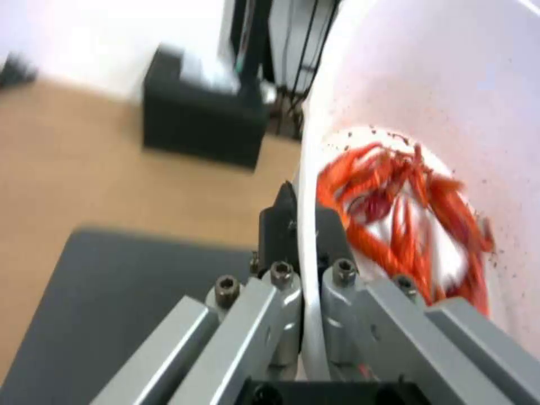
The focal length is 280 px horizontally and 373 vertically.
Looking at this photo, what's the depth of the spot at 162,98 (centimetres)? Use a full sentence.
Relative to the camera, the spot at 162,98 sits at a depth of 41.5 centimetres.

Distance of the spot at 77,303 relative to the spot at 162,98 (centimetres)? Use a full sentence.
The spot at 162,98 and the spot at 77,303 sit about 24.1 centimetres from each other.

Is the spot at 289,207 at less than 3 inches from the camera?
No.

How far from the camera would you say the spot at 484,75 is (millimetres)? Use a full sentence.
Measured from the camera, the spot at 484,75 is 192 millimetres away.

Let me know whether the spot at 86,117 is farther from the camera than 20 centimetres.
Yes.

